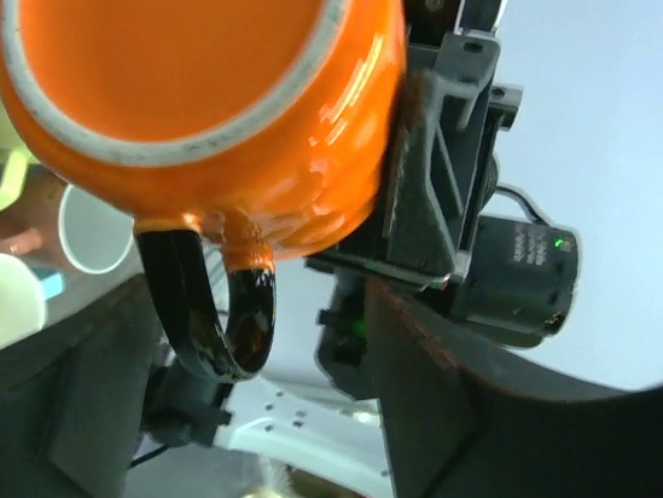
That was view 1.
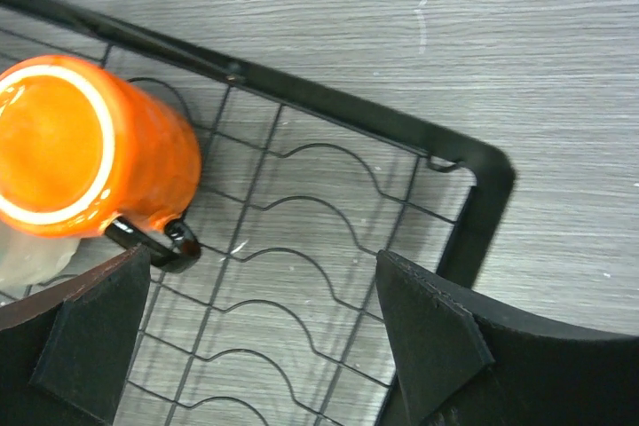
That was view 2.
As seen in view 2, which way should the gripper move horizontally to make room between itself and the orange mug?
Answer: Right
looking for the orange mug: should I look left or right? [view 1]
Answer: Left
